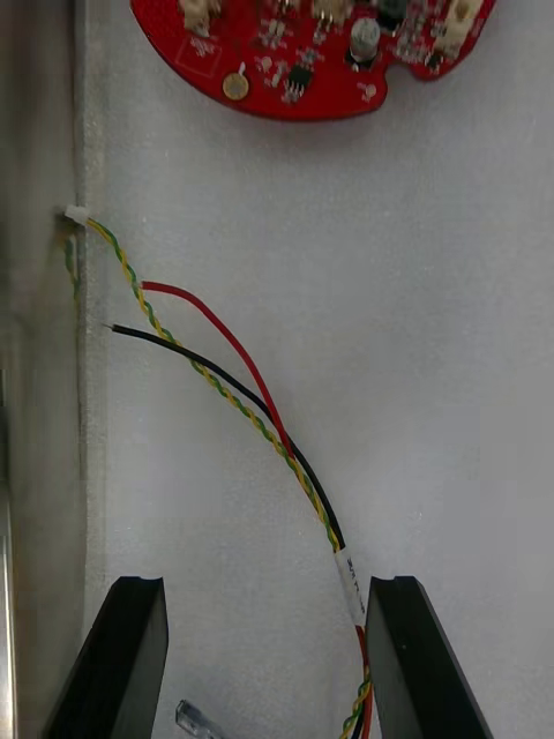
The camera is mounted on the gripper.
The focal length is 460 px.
(1) What depth does the camera see the spot at pixel 97,97 at?
Solution: Approximately 127 millimeters.
(2) what is distance of the spot at pixel 261,587 to the camera
Solution: 141 millimeters, roughly.
(3) Between the spot at pixel 136,460 and the spot at pixel 261,587, what's the distance?
Solution: approx 55 millimeters
(4) Can you tell how far the spot at pixel 43,614 is from the camera?
Solution: Its depth is about 136 millimeters.
(5) How far is the spot at pixel 52,350 from where the picture was taken?
Solution: The depth is 131 millimeters.
(6) what depth is the spot at pixel 465,50 at
Solution: It's 100 millimeters away.
(7) please estimate depth for the spot at pixel 413,224
Solution: Around 118 millimeters.
